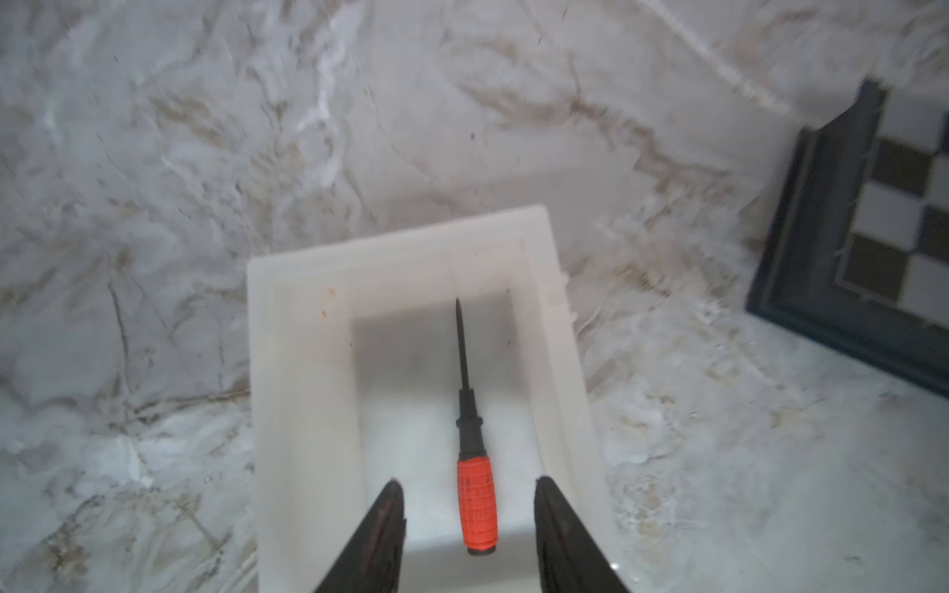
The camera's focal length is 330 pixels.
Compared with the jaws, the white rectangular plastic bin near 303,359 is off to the left.
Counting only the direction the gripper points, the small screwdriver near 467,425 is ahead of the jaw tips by 7 centimetres.
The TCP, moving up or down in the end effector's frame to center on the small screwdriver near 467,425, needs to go 5 centimetres down.
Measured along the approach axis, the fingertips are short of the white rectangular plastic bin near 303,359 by 6 centimetres.
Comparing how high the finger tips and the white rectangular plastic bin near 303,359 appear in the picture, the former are lower.
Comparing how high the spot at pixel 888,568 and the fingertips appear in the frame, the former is lower.
